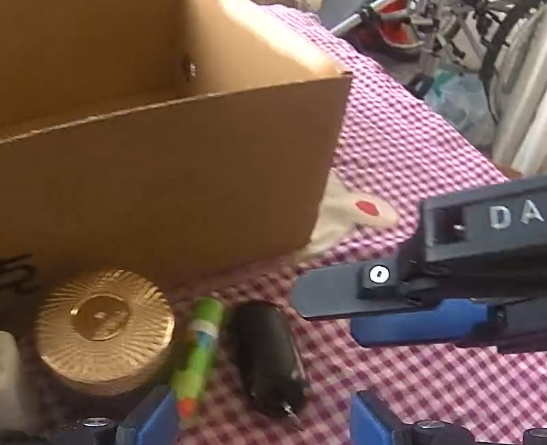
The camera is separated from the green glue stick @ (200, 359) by 209 mm.
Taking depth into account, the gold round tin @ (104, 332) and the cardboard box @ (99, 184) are 55 mm apart.
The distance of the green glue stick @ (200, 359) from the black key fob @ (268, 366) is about 29 mm.
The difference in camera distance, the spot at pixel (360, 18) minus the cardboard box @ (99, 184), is 814 mm.
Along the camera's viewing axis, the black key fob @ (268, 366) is 212 mm out.
